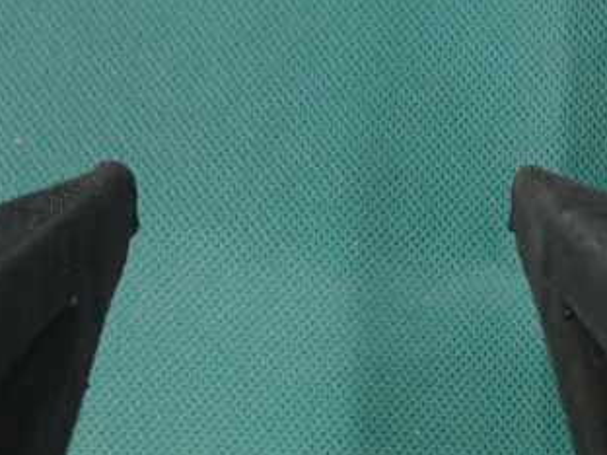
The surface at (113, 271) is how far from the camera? approx. 14.8 cm
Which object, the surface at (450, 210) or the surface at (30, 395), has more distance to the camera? the surface at (450, 210)
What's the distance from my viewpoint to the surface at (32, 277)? approx. 11.7 cm
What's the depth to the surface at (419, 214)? approx. 23.3 cm
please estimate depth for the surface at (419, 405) approx. 23.1 cm
